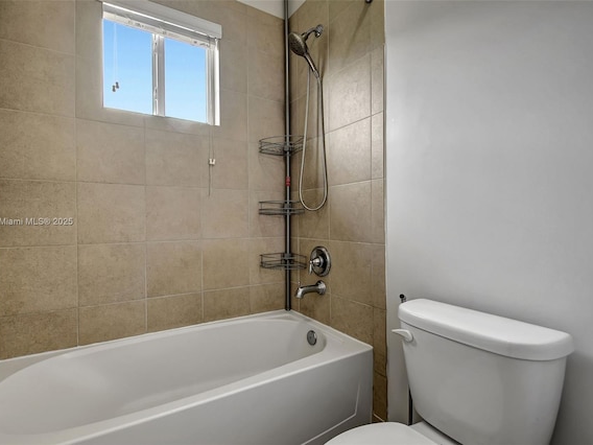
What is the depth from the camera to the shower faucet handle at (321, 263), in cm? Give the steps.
Opposite edges: (319, 245), (319, 277)
Actual span parallel to the image plane ≈ 19.0 cm
Apparent span = 277 − 245 = 32 px
Focal length ≈ 310 px
Distance = focal length × actual span ÷ apparent span = 310 × 19.0 ÷ 32 = 184.1 cm
